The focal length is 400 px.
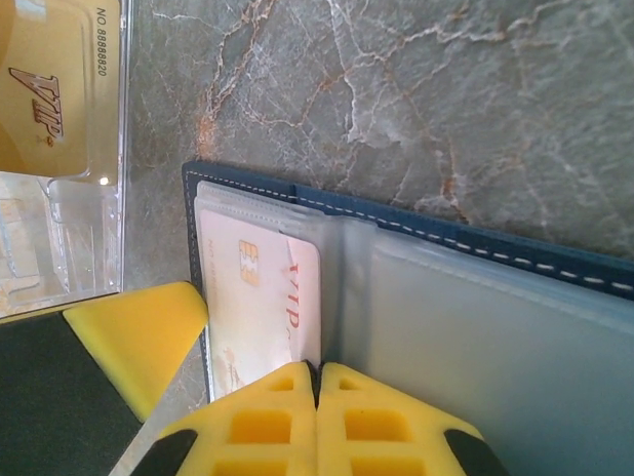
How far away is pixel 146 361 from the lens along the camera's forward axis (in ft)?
0.359

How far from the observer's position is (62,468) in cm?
9.6

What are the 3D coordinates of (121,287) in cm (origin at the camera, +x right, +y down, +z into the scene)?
(-12.0, 3.1, 24.6)

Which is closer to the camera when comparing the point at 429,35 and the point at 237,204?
the point at 429,35

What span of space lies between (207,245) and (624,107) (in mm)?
109

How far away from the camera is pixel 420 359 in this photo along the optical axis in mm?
75

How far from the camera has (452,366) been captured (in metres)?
0.070

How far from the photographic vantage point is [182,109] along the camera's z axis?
0.131 m

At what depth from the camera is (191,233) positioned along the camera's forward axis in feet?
0.455

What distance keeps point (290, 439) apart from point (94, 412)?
66 mm

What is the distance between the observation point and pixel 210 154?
0.126 m

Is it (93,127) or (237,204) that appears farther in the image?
(93,127)

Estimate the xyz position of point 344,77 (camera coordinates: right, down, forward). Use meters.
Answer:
(0.005, -0.032, 0.080)

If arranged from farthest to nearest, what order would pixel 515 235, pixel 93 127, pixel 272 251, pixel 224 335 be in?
1. pixel 93 127
2. pixel 224 335
3. pixel 272 251
4. pixel 515 235

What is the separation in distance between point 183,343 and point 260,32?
0.089 m

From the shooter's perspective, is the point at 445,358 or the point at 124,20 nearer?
the point at 445,358

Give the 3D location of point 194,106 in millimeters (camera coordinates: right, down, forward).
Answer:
(-39, -41, 125)

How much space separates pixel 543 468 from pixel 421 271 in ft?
0.117

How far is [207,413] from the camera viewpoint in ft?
0.223

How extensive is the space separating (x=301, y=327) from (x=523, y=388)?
49mm

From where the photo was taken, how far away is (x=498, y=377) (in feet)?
0.211

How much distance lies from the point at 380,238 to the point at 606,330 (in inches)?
1.50

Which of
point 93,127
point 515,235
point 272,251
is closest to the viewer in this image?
point 515,235
